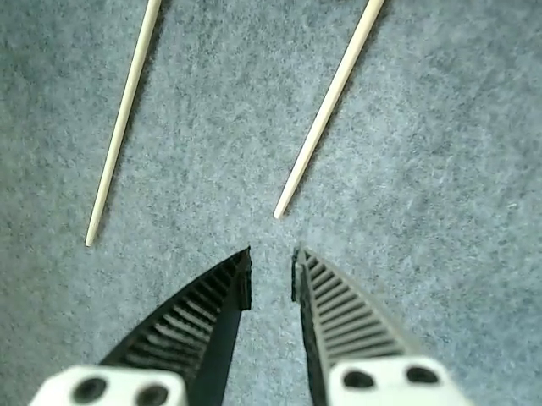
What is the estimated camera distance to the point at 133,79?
213 millimetres

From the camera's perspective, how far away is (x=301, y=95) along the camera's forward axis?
185 millimetres

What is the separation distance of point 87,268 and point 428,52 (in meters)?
0.259

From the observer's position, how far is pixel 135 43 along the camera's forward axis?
207mm

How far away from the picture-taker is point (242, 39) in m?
0.187

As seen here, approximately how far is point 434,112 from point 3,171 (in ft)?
0.946

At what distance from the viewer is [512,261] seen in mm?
175

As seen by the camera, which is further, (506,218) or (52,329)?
(52,329)

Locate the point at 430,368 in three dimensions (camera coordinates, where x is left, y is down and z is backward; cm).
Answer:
(-3.1, 3.3, -7.6)

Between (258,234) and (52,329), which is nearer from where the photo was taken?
(258,234)

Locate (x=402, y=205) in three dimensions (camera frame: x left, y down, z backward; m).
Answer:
(-0.063, 0.002, -0.185)

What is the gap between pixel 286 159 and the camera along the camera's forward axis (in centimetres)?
19.9

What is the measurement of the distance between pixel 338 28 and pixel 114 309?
0.244 m

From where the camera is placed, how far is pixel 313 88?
0.182 metres

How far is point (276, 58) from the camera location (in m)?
0.184

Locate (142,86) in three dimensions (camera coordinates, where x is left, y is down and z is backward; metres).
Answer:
(0.072, -0.065, -0.215)

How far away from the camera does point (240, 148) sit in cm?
20.6

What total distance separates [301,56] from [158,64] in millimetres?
80

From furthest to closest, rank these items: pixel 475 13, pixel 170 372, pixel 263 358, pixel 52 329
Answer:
pixel 52 329, pixel 263 358, pixel 475 13, pixel 170 372

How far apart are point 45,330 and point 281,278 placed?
9.14 inches

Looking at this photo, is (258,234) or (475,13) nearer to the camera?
(475,13)

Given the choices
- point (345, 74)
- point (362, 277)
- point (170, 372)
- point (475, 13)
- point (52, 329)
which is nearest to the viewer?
point (170, 372)

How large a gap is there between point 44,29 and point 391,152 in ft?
0.692
